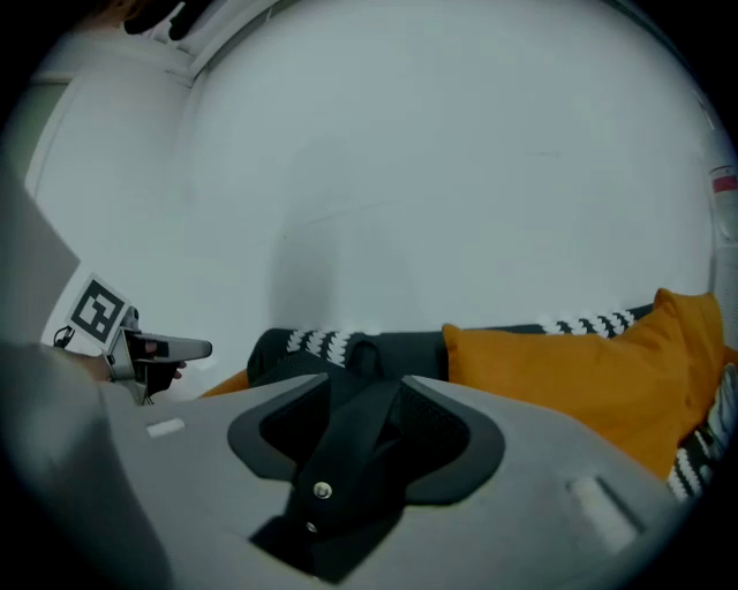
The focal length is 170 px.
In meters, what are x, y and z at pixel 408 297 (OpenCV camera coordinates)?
(0.087, 0.015, 0.358)

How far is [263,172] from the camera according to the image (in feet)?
1.416

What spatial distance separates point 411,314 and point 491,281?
0.580 feet

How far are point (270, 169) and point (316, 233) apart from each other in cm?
28.2

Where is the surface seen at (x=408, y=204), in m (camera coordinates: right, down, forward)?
(0.083, -0.173, 0.323)

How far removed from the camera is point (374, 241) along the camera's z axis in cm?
36.0

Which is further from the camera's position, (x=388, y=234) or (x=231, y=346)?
(x=231, y=346)

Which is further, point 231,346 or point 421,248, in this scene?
point 231,346

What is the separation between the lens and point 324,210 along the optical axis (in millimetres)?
386

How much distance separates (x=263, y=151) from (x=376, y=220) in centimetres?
47.2

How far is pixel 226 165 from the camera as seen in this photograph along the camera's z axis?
0.490 metres

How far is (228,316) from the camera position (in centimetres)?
60.7

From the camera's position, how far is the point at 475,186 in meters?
0.273

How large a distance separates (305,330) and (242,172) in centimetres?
59.3

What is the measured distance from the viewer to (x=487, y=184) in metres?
0.265

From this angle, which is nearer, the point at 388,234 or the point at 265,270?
the point at 388,234

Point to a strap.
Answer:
[352,432]

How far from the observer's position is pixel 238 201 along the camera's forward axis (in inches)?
19.20
